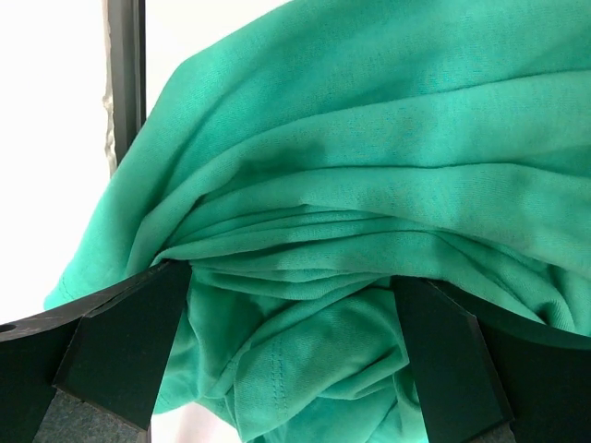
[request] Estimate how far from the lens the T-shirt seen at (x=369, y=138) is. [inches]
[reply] 4.2in.
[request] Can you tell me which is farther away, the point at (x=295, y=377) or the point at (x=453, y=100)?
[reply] The point at (x=295, y=377).
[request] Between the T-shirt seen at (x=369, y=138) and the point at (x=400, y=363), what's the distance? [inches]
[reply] 3.2in.
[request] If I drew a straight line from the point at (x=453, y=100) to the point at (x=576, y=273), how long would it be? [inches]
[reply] 2.7in.
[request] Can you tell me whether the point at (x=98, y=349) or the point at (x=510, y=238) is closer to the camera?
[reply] The point at (x=98, y=349).
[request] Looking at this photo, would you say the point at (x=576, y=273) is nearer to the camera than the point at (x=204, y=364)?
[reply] Yes.
